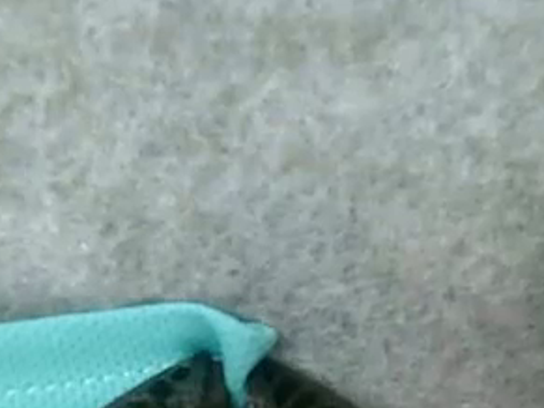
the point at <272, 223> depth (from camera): 11 cm
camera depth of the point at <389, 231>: 11 cm
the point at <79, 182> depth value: 11 cm
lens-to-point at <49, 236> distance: 11 cm
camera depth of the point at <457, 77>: 10 cm
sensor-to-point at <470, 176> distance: 11 cm
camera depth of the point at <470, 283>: 11 cm
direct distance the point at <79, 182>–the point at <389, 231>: 4 cm
